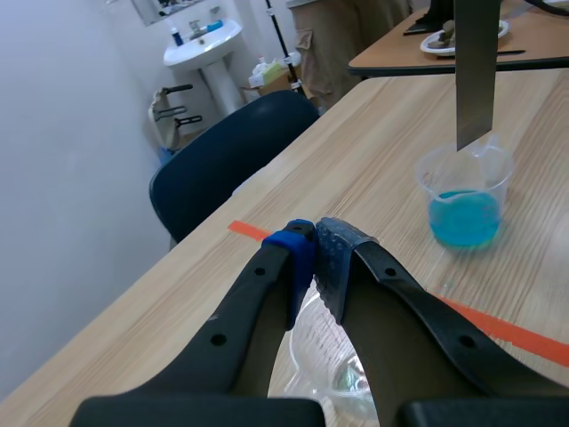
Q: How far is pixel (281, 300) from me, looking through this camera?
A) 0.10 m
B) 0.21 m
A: A) 0.10 m
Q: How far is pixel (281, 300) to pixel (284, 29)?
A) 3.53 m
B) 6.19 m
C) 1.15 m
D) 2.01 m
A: D) 2.01 m
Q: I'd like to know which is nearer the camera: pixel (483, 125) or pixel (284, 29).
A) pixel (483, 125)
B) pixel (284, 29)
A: A) pixel (483, 125)
